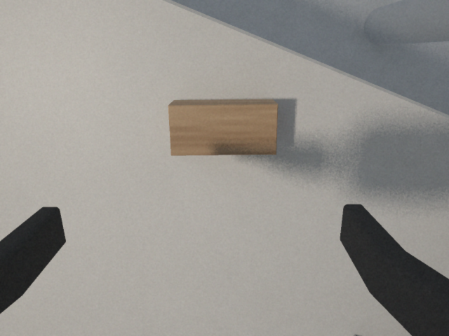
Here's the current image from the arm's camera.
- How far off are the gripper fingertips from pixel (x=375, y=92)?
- 16 centimeters
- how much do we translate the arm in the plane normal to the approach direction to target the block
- right by 1 centimeter, then up by 1 centimeter
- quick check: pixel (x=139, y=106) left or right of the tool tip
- left
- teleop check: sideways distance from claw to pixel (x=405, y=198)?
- right by 14 centimeters
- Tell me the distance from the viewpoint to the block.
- 21 centimeters
